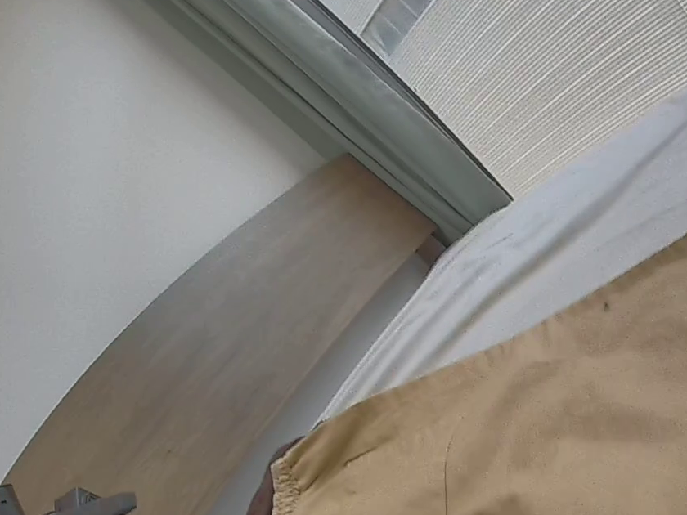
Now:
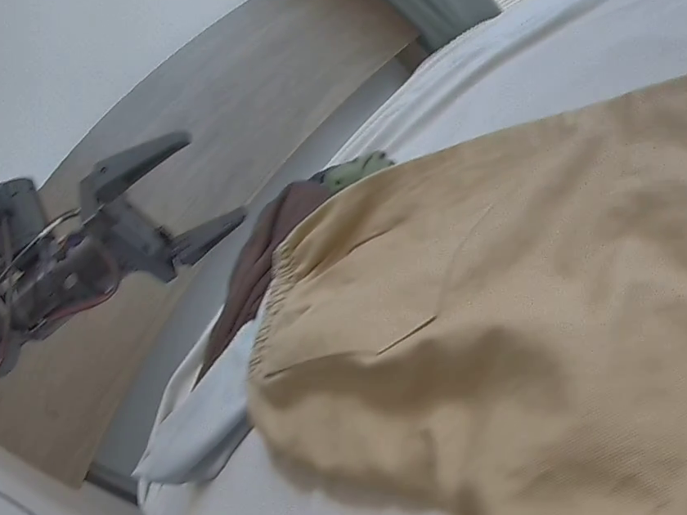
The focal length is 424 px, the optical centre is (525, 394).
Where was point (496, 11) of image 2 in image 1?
[505, 202]
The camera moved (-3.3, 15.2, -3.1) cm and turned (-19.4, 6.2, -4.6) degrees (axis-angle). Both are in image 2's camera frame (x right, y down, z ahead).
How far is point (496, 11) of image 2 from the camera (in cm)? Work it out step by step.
In image 1: (505, 202)
Lens distortion: too large to triangulate
Depth ≈ 94.5 cm
